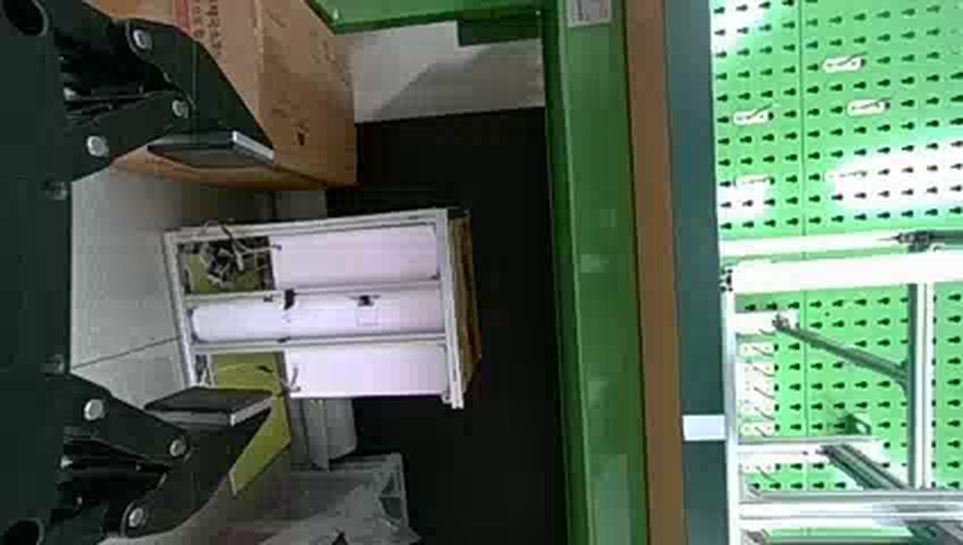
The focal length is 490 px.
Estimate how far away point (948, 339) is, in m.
1.132
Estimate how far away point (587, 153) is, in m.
0.463
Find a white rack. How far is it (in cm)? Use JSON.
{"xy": [319, 312], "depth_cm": 91.2}
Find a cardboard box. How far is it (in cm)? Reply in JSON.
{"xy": [307, 91], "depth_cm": 90.6}
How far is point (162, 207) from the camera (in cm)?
91.4
